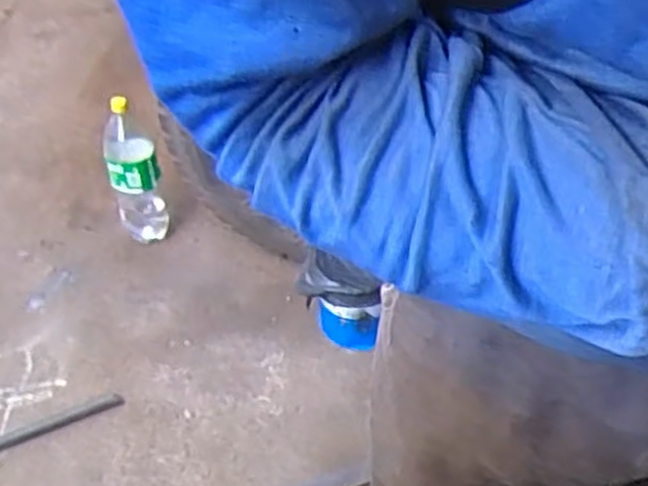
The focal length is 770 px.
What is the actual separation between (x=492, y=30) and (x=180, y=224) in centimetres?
160.8

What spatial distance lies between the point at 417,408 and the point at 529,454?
0.322 ft

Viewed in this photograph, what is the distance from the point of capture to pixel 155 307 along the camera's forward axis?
1682 mm

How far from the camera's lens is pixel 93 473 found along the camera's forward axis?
1354 millimetres

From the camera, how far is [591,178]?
0.256 metres

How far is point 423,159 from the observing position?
0.927 feet

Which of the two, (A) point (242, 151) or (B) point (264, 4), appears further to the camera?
(A) point (242, 151)

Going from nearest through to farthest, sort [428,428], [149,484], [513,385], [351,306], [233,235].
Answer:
[513,385], [428,428], [149,484], [351,306], [233,235]

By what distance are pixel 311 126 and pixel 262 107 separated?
23 millimetres

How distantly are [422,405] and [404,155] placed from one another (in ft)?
1.255

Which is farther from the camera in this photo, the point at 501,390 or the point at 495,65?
the point at 501,390

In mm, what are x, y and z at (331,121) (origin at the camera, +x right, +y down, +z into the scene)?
(3, -46, 297)

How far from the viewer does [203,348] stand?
1597 millimetres

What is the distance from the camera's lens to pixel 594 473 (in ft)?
1.843

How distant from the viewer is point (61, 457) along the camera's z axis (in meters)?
1.359

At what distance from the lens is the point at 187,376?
153.6 cm

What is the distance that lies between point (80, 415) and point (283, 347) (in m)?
0.411

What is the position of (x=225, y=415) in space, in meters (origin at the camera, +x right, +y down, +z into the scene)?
(-0.186, 0.327, 1.463)

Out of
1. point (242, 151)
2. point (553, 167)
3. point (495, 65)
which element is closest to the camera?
point (553, 167)

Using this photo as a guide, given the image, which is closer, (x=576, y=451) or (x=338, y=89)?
(x=338, y=89)

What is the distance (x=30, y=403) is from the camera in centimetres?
145.4

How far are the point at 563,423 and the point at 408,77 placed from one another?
1.128 ft

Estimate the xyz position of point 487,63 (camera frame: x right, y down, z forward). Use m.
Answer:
(0.063, -0.069, 0.297)
